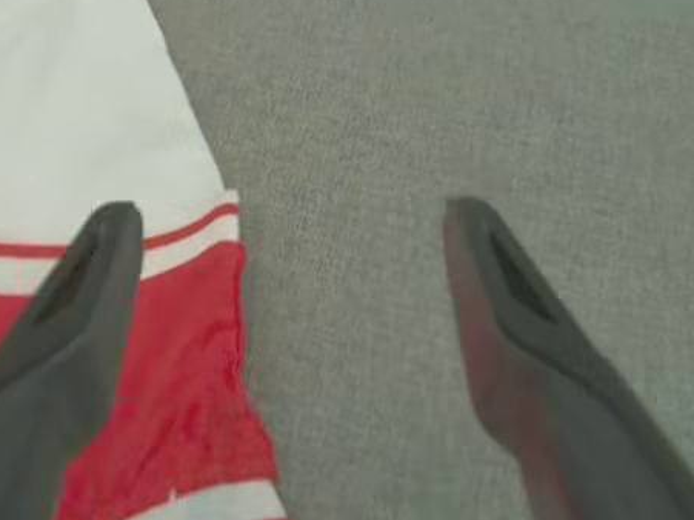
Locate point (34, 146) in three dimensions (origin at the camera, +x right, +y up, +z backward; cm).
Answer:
(-9.2, 3.3, -21.5)

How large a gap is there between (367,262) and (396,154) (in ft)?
0.122

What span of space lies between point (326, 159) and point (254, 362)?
66mm

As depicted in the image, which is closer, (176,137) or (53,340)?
(53,340)

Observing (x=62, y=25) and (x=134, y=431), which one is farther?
(x=62, y=25)

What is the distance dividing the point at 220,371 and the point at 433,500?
0.063m

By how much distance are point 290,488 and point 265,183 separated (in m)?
0.084

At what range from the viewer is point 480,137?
245mm

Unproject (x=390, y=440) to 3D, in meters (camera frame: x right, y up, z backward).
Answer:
(0.011, -0.046, -0.208)

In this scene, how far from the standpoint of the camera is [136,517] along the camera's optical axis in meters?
0.185

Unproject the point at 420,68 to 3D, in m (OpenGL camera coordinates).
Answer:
(0.024, 0.064, -0.251)

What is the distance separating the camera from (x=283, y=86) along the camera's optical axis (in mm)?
239

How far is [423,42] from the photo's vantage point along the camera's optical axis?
255 millimetres

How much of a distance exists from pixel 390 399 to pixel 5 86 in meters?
0.147

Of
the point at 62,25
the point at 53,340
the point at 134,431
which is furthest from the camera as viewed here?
the point at 62,25

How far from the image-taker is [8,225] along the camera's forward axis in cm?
20.5

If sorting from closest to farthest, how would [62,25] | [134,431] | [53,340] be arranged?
[53,340]
[134,431]
[62,25]

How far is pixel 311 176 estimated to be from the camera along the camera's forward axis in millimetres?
229

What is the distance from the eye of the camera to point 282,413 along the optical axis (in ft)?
0.672

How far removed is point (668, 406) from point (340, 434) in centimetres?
9.2

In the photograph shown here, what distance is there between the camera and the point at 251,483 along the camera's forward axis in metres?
0.193

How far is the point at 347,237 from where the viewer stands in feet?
0.737

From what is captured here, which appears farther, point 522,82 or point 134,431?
point 522,82
